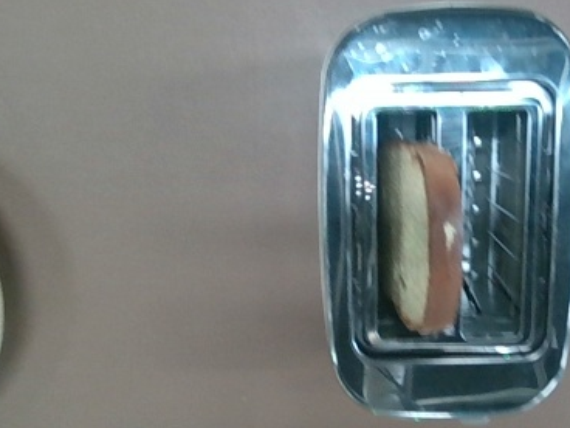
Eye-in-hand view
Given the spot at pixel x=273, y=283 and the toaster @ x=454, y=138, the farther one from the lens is the spot at pixel x=273, y=283.
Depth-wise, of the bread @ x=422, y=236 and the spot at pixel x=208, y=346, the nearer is the bread @ x=422, y=236.
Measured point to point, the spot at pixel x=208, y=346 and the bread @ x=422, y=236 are 32 centimetres apart.
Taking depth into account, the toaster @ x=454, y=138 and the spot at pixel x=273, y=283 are 27 centimetres apart.
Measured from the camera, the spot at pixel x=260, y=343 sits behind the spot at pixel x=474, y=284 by 14 centimetres.
